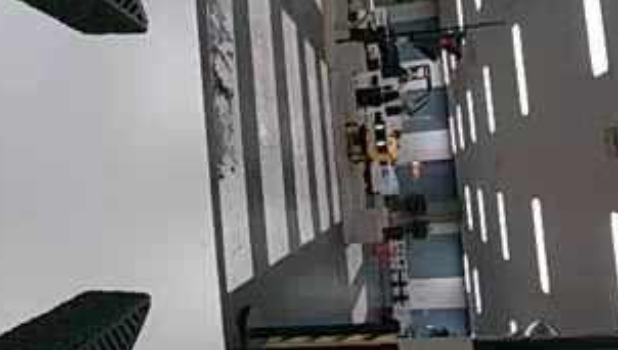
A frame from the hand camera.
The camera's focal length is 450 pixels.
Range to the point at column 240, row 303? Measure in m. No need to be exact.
2.6 m
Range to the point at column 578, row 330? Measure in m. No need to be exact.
4.8 m
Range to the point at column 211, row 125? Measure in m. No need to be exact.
2.4 m
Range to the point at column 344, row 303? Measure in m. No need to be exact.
6.1 m
